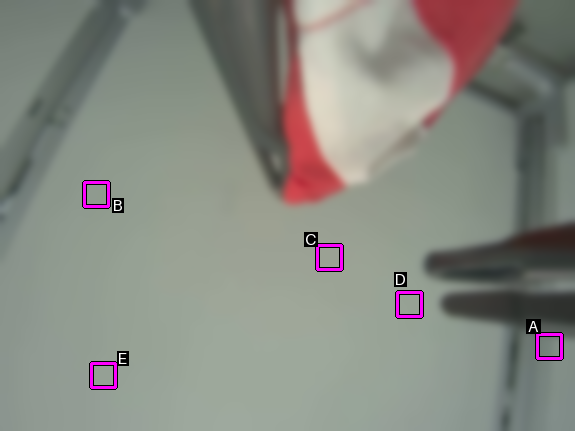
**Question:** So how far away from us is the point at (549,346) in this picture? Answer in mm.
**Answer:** 487

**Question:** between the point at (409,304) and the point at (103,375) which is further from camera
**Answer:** point at (409,304)

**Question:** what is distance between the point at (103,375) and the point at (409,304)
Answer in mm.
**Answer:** 556

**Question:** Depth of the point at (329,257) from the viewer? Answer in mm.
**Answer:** 579

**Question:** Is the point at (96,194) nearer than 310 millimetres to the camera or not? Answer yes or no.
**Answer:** no

